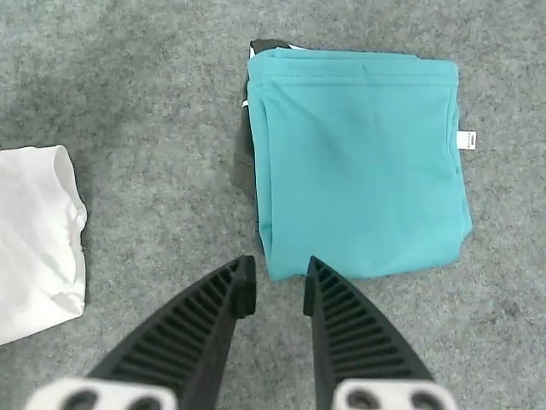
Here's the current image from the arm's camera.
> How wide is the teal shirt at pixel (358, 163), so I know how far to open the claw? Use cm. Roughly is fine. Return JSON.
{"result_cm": 15}
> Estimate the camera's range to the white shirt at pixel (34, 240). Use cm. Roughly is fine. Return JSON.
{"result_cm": 29}
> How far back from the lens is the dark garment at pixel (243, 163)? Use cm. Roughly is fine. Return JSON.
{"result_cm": 30}
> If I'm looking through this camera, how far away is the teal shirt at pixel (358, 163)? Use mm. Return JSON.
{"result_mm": 279}
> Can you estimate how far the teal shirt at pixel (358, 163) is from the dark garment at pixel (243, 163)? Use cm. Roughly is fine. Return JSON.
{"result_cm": 9}
